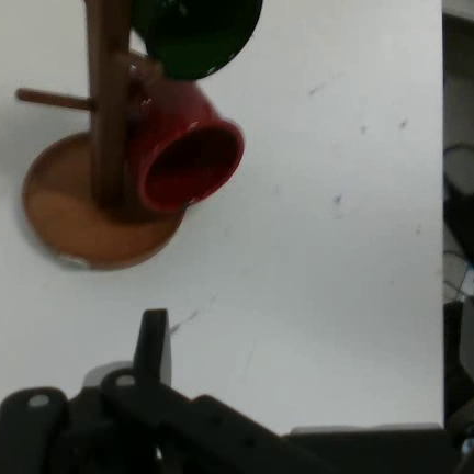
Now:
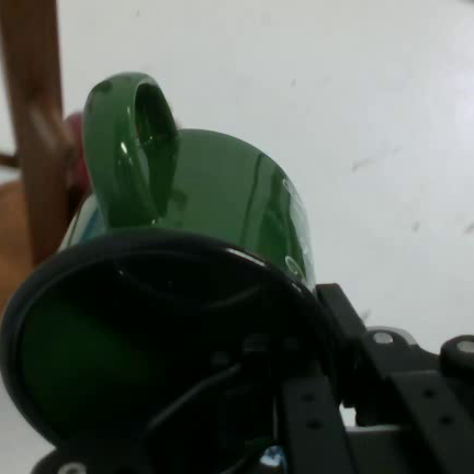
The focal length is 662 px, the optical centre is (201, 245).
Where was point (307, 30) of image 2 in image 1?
out of view
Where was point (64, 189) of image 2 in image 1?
[124, 121]
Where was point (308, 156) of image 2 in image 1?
[275, 90]
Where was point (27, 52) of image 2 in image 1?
[110, 19]
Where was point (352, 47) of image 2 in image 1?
[290, 4]
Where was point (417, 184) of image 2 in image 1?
[359, 99]
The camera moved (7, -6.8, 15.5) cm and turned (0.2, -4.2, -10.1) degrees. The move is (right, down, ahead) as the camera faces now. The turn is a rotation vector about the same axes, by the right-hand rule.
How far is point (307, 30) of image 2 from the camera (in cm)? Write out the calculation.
Same point in image 1: out of view, so can't triangulate
Depth ≈ 61.1 cm
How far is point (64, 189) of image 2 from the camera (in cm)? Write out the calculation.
Same point in image 1: (124, 121)
Lens distortion: small
With the camera's turn undone = (124, 121) rotated by (-0.2, 4.2, 10.1) degrees = (195, 117)
Shift in x = 195 - 64 = 131 px
Pixels from centre = 195 - 201 = -6 px
Depth = (focal length * move right - pixels from centre * move ahead) / shift = (662 * 7 - (-6) * 15.5) / 131 = (4634 - (-93)) / 131 = 4727 / 131 = 36.1 cm
